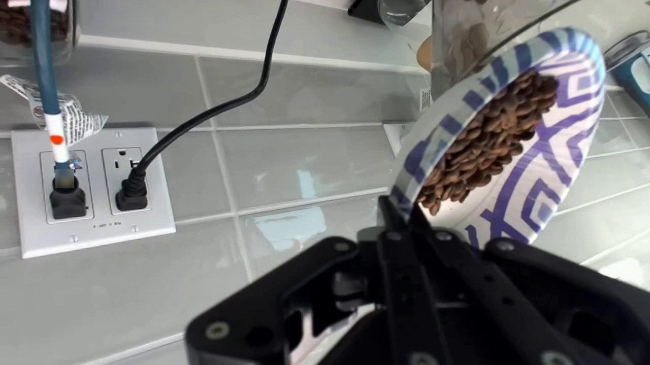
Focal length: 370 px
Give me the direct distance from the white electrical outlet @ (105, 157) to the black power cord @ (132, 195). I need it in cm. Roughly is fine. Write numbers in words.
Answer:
six centimetres
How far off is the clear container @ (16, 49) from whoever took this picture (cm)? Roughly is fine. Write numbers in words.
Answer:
thirty-four centimetres
